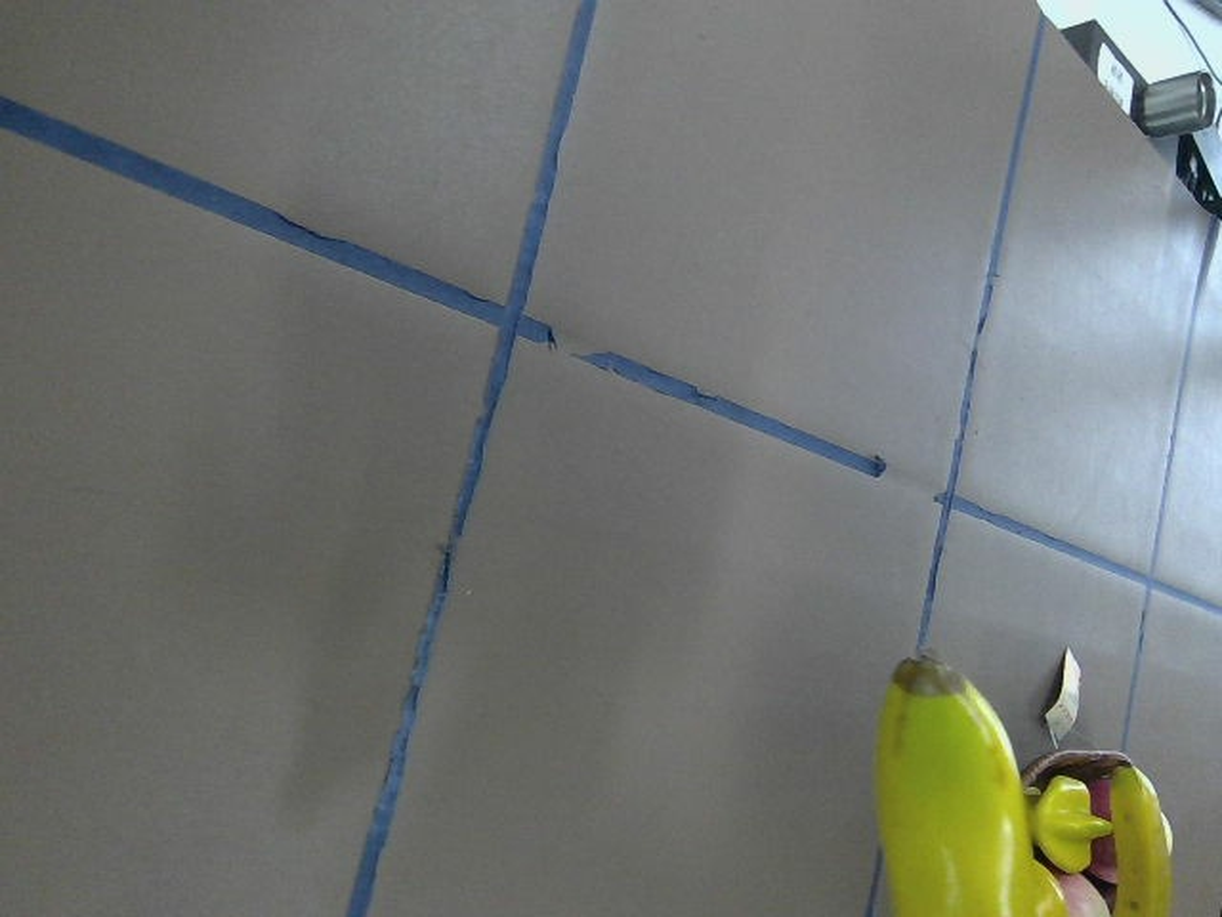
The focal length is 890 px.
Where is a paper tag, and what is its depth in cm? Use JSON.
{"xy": [1062, 715], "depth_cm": 77.4}
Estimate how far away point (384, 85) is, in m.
0.37
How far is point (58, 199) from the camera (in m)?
0.30
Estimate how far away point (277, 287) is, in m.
0.35
